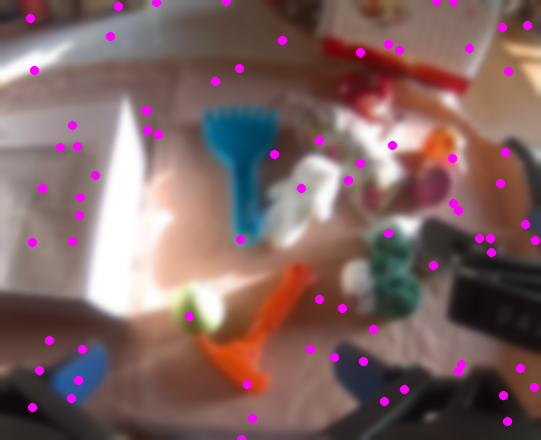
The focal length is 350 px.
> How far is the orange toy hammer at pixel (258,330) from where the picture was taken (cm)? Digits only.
30.2
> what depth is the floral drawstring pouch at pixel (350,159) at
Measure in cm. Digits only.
37.3
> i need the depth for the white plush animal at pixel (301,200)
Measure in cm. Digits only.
34.7
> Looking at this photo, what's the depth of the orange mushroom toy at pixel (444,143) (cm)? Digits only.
39.1
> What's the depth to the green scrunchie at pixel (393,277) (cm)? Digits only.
32.1
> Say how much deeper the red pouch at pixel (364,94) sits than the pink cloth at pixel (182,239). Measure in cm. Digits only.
7.8
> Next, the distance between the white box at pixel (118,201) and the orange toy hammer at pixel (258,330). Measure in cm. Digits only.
16.7
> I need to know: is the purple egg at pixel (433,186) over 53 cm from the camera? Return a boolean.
false
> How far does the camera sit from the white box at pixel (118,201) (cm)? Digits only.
27.1
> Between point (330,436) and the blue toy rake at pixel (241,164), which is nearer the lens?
point (330,436)
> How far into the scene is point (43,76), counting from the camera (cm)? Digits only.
40.7
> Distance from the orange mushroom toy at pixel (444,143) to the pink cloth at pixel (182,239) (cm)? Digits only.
33.2
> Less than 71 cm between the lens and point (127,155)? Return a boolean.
true
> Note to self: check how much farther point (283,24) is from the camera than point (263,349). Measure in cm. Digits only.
16.9
